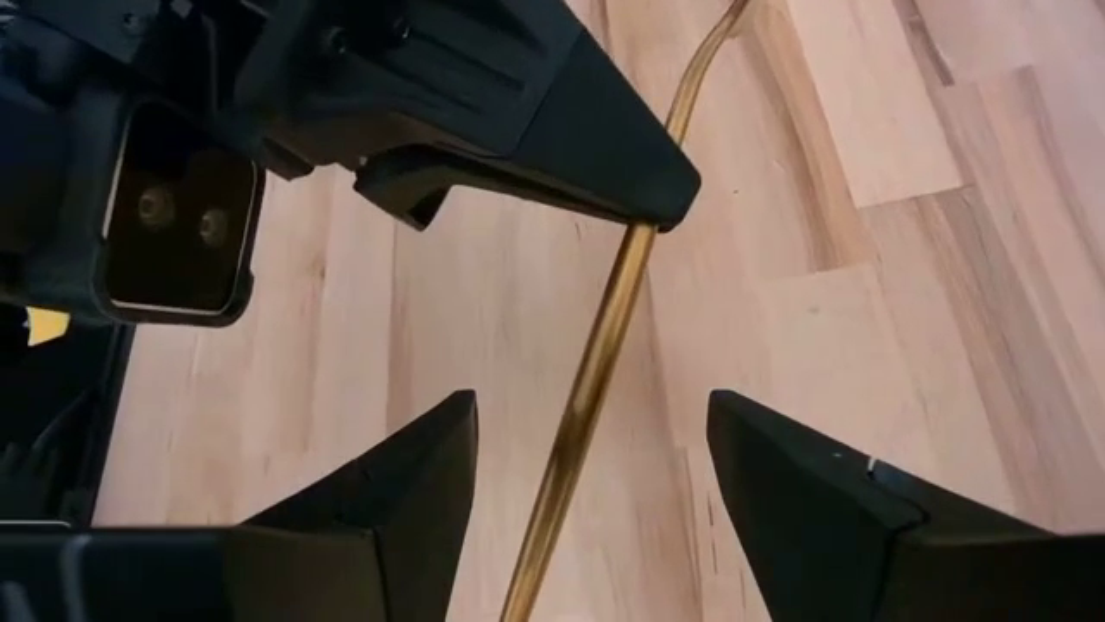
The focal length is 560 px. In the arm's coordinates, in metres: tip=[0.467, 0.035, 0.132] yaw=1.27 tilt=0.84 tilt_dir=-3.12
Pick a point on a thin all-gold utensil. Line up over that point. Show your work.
Thin all-gold utensil: pixel (608, 329)
Going straight down, the gripper lands at: (610, 414)
Offset right in the image ≈ 0.001 m
Offset up in the image ≈ 0.016 m
Image right, in the arm's axes = (cos(yaw), sin(yaw)) = (cos(1.27), sin(1.27)) = (0.296, 0.955)
Image up, in the arm's axes = (-sin(yaw), cos(yaw)) = (-0.955, 0.296)
Move = offset right × image right + offset up × image up = 0.001 × (0.296, 0.955) + 0.016 × (-0.955, 0.296) = (-0.015, 0.006) m
Target = tip + move = (0.467, 0.035) + (-0.015, 0.006) = (0.452, 0.041) m
Length of the move = √((-0.015)² + 0.006²) = 0.016 m
Already lined up (within 0.02 m)? 0.016 < 0.02, so yes
